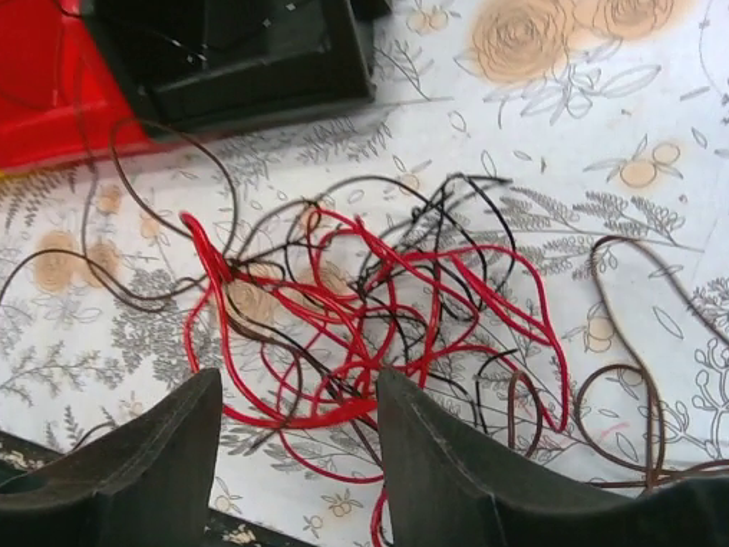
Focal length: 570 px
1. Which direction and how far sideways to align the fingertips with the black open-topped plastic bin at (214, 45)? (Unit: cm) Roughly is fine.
left: 5
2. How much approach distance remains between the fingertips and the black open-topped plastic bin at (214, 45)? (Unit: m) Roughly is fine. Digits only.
0.22
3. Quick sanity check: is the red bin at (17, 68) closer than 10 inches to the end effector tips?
No.
